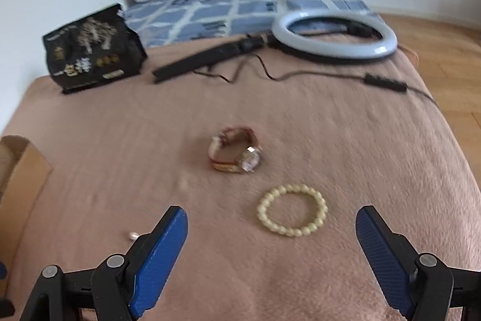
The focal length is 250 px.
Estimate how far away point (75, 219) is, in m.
0.237
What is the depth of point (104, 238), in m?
0.221
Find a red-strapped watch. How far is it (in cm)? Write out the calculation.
Pixel: (246, 162)
Edges: (208, 149), (261, 149)
Apparent size = 261 − 208 = 53 px
Real size ≈ 6.0 cm
Distance = focal length × real size / apparent size = 250 × 6.0 / 53 = 28.3 cm
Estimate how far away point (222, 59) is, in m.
0.429
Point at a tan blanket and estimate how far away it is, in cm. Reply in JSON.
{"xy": [264, 316], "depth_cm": 17.2}
